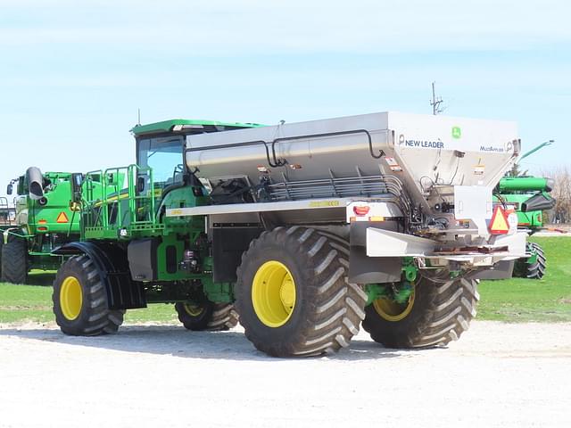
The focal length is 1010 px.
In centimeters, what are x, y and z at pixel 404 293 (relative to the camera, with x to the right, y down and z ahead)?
(152, 102, 1291)

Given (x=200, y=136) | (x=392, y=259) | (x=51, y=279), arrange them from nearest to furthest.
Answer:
(x=392, y=259)
(x=200, y=136)
(x=51, y=279)

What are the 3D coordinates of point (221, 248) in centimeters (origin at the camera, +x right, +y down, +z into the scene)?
(-86, 47, 1371)

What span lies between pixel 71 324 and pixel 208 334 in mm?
2135

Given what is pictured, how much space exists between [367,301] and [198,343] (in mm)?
3027

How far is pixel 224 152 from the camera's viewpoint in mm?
13555

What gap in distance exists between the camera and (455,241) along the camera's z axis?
12273 millimetres

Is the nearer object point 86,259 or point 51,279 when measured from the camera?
point 86,259

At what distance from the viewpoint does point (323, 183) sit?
12.6m

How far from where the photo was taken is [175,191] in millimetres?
14852

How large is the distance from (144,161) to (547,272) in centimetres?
1983

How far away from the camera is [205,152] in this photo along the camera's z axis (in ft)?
45.5

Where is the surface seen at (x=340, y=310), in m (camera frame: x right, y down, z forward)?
(0.65, 1.15, 11.99)

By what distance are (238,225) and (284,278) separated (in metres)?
1.54

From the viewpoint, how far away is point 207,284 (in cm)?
1518

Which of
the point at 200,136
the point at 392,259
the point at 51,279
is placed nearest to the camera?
the point at 392,259

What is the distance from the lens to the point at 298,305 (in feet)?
39.5

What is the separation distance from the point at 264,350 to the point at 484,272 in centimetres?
301

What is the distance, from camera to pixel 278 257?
12.4 m

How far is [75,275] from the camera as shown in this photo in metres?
15.6

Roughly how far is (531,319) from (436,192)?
234 inches

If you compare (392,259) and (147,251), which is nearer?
(392,259)
